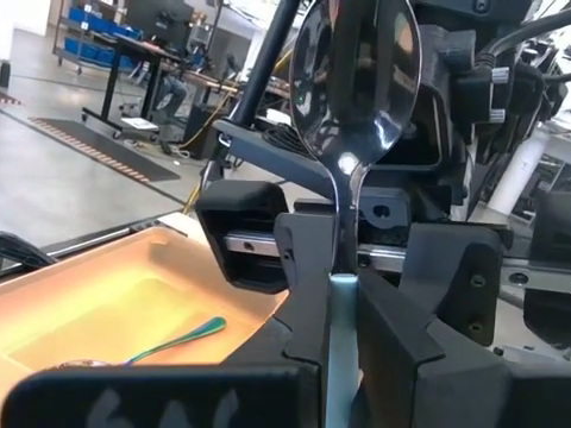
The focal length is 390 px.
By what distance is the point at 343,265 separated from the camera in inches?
4.14

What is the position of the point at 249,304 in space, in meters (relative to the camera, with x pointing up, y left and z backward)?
(-0.112, 0.044, -0.475)

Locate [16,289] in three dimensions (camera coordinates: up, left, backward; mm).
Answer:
(-61, 217, -320)

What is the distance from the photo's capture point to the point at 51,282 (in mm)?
358

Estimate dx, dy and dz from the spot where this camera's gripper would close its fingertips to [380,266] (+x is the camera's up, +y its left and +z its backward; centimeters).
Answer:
(-0.3, -2.5, -5.5)

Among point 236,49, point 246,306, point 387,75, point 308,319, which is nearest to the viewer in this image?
point 308,319

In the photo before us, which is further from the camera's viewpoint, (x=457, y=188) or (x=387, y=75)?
(x=457, y=188)

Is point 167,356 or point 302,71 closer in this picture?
point 302,71

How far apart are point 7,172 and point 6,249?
9.136ft

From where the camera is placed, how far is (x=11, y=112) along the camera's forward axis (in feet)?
12.524

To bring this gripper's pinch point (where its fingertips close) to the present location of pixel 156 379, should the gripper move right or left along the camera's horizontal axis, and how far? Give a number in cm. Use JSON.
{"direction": "left", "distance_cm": 2.8}

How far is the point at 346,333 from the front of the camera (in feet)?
0.316

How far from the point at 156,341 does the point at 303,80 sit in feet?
1.171

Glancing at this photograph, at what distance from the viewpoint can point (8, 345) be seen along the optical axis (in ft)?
1.086

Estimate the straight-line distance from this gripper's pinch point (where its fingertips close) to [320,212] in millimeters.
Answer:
59

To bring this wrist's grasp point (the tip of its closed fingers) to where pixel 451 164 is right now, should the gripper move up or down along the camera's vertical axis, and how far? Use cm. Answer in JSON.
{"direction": "up", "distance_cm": 4.1}

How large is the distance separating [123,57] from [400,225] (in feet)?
16.790

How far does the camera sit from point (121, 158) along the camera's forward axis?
12.272ft

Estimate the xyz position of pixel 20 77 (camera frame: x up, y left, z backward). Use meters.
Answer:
(1.697, 3.292, -4.957)

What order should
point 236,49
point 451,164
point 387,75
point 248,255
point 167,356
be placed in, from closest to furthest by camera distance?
point 387,75 < point 451,164 < point 248,255 < point 167,356 < point 236,49

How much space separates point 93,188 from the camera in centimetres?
293.0

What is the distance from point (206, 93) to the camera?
4642 mm

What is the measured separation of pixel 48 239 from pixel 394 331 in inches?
96.31

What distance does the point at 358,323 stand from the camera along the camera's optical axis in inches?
3.50

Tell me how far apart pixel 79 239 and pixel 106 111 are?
2609 mm

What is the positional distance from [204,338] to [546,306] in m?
0.350

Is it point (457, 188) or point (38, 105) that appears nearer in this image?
point (457, 188)
